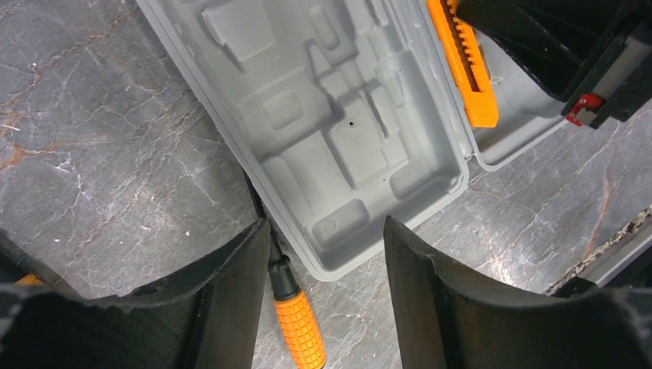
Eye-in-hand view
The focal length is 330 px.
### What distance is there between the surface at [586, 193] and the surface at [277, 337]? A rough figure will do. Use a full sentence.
Between the surface at [586, 193] and the surface at [277, 337], the distance is 0.28 m.

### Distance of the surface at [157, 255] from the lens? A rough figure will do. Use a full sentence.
In this image, the depth of the surface at [157, 255] is roughly 0.19 m.

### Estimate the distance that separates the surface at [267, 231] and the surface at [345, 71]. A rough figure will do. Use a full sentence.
The distance from the surface at [267, 231] to the surface at [345, 71] is 0.11 m.

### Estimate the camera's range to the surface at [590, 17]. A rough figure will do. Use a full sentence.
In camera coordinates, the surface at [590, 17] has a depth of 0.14 m.

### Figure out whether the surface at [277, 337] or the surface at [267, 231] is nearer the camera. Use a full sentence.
Depth-wise, of the surface at [267, 231] and the surface at [277, 337], the nearer is the surface at [267, 231].

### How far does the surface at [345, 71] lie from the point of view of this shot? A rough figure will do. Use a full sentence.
The camera sees the surface at [345, 71] at a depth of 0.19 m.

